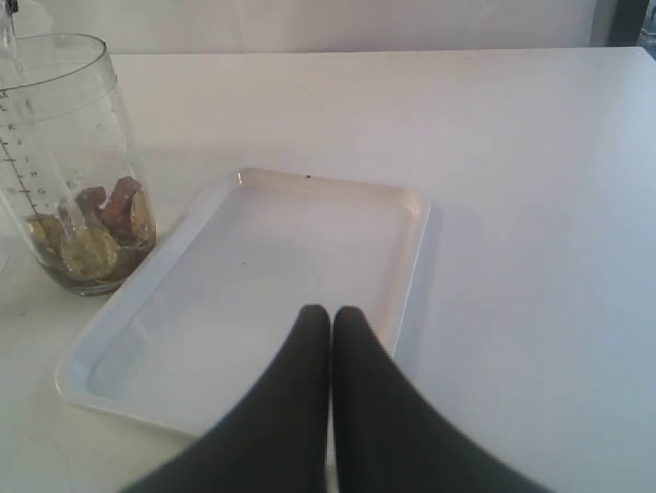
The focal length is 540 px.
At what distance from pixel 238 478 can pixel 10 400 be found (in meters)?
0.279

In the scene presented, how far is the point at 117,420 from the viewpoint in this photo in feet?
0.892

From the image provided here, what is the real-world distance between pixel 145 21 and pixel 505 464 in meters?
0.638

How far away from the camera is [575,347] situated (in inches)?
11.38

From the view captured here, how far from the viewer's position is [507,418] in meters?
0.260

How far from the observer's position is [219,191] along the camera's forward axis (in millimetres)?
416

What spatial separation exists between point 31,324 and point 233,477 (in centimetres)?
31.7

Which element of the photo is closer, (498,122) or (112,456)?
(112,456)

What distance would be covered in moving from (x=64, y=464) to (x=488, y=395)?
0.666 ft

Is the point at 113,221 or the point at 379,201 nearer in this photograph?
the point at 113,221

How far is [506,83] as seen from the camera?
1.805 ft

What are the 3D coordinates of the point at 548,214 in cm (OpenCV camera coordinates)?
(15.4, -2.3, 37.7)

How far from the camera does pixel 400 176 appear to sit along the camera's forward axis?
0.426 meters

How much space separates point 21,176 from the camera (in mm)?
274

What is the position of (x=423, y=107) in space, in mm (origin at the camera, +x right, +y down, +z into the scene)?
(93, -136, 519)

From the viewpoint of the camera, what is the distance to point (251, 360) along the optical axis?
294 millimetres

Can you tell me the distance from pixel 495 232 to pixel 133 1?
1.751ft

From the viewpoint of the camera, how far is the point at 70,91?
0.261m

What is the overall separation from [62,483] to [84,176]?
150 millimetres

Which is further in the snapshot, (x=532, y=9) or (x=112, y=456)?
(x=532, y=9)

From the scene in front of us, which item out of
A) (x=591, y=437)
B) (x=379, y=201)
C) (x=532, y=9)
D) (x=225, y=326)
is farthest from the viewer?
(x=532, y=9)

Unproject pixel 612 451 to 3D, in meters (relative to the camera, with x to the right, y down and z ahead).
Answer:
(0.125, 0.090, 0.245)

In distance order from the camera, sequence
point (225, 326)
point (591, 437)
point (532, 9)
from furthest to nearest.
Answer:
1. point (532, 9)
2. point (225, 326)
3. point (591, 437)
